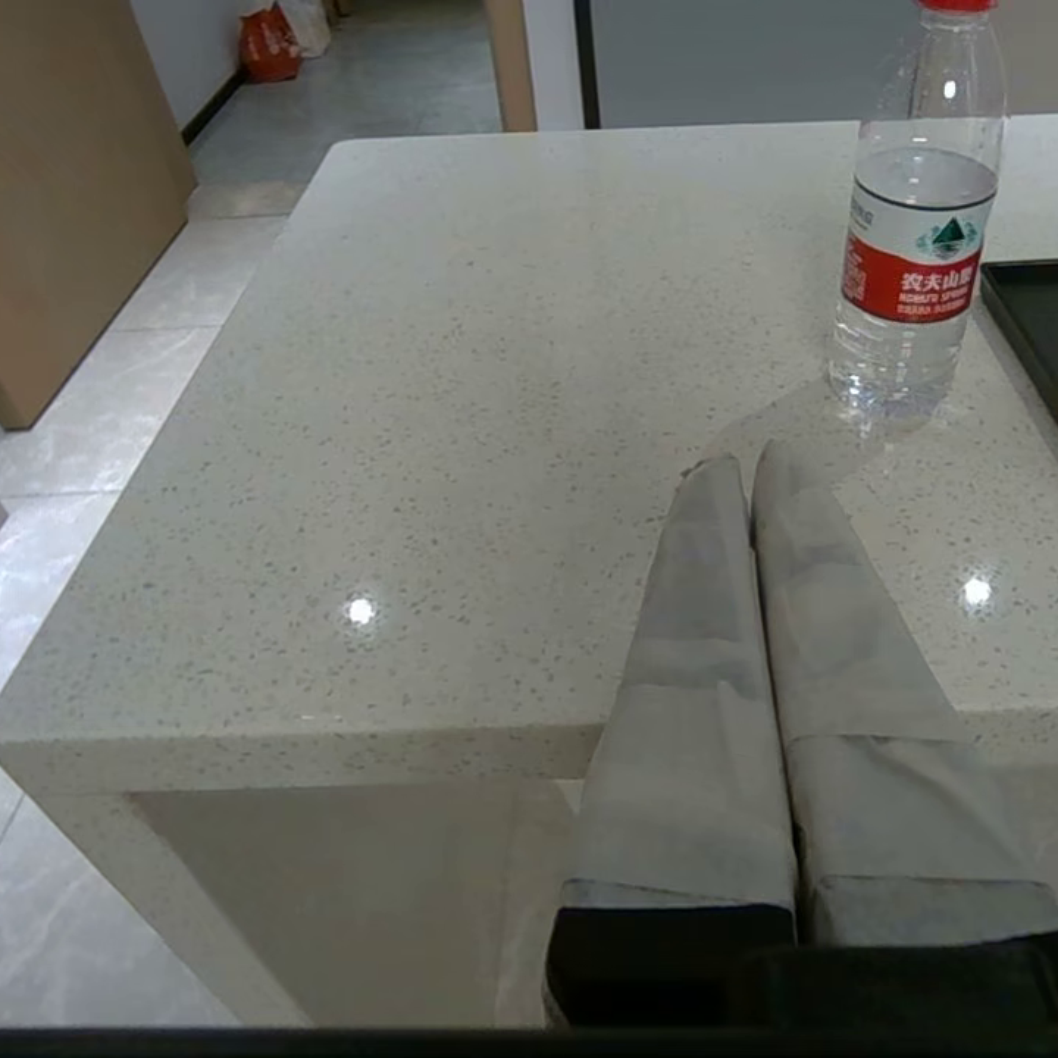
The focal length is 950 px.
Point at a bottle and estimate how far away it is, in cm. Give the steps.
Location: (917, 235)
Edge pixels: (848, 206), (987, 226)
Size in pixels = sqrt((987 - 848)**2 + (226 - 206)**2) = 140 px
True size ~ 6.1 cm
Depth = focal length * true size / size in pixels = 950 * 6.1 / 140 = 41.4 cm
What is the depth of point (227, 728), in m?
0.37
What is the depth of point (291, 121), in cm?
366.3
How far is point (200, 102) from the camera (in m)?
3.60
